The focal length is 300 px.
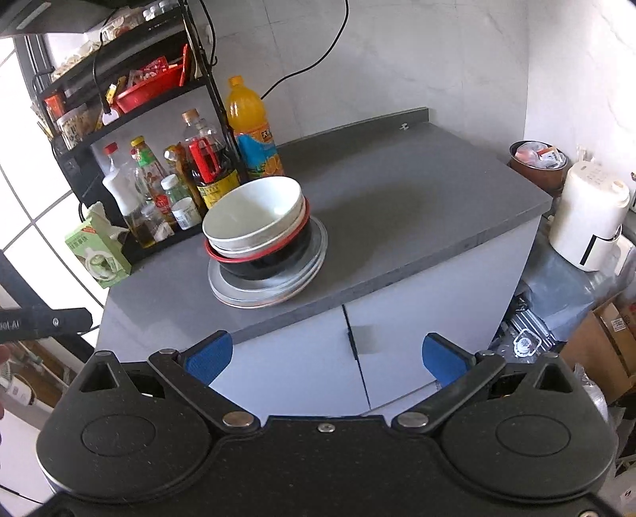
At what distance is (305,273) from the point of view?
0.420 meters

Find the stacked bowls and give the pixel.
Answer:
(254, 222)

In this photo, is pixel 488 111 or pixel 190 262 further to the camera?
pixel 488 111

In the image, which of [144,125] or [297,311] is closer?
[297,311]

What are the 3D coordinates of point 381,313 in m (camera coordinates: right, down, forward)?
(0.103, 0.093, 0.532)

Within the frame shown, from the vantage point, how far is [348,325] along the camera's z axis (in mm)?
527

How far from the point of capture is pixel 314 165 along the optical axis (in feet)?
2.442

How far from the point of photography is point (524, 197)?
0.507 meters

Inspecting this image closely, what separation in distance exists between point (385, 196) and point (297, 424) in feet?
1.893

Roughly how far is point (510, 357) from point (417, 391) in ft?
1.227

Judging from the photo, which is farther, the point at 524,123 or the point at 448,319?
the point at 524,123

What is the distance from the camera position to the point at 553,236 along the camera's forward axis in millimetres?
679

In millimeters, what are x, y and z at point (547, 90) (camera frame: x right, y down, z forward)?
(873, -680, 764)

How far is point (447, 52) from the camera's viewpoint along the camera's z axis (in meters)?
0.707

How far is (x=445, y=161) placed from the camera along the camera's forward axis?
649mm

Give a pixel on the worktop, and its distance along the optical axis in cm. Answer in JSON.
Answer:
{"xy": [398, 206], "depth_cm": 55.9}

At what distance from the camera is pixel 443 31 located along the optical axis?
2.147 ft

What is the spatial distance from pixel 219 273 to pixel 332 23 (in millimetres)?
683

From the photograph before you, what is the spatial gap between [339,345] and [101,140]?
80.1 centimetres
